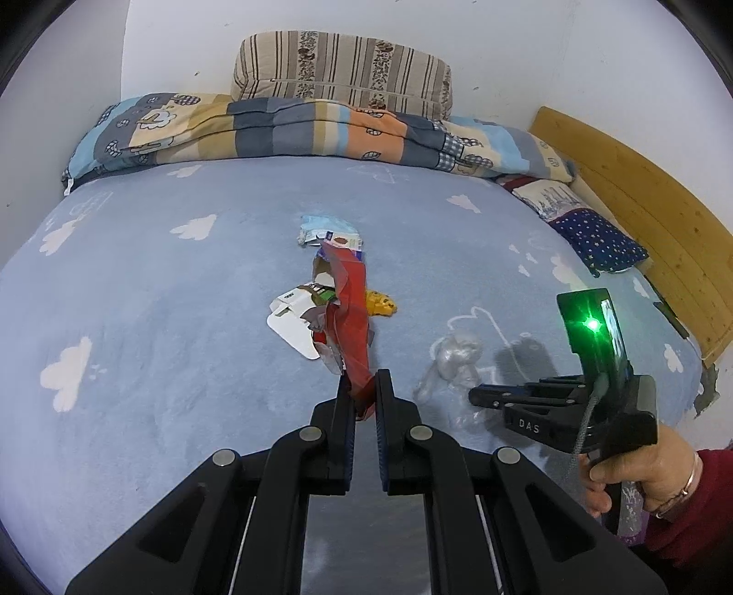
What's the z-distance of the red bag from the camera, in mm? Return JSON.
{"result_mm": 140}
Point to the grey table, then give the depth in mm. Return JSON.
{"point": null, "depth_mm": null}
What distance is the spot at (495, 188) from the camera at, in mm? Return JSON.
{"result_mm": 811}
